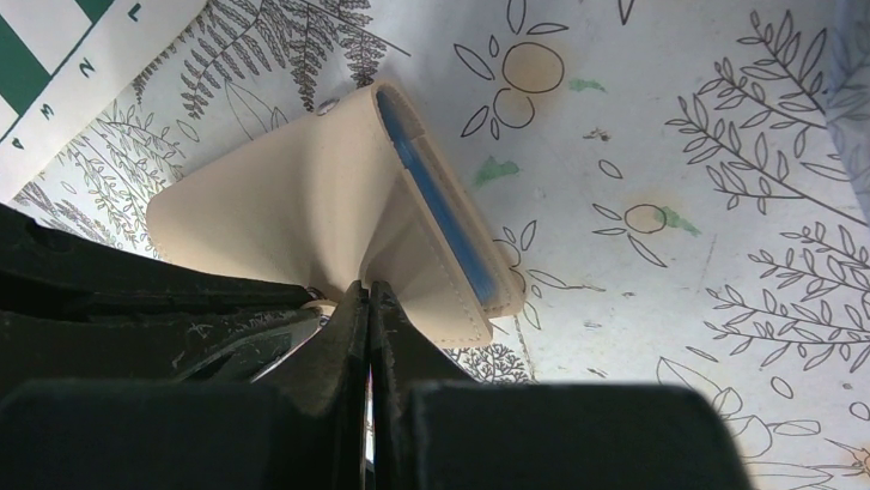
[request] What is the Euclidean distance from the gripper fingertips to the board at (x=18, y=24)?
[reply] ~14.8 centimetres.
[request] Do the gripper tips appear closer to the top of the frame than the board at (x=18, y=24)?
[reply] No.
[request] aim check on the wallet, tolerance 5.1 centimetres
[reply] Yes.
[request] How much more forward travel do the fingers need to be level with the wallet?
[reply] ~1.3 centimetres.
